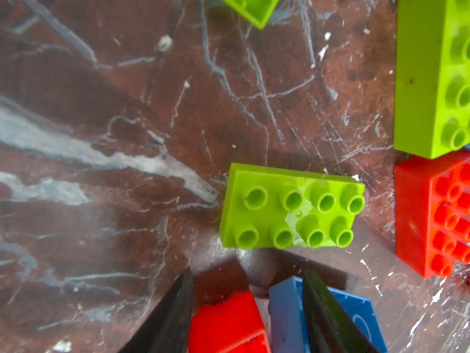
**Question:** If you rotated the image a full 360 degrees, which side of the studs-up green brick @ (x=284, y=208) would the red lego @ (x=438, y=205) be on, left or right?
**Answer:** Right.

**Question:** From the camera's view, which way would the red lego @ (x=438, y=205) have to be slid to move it toward the gripper, left or right?
**Answer:** Left.

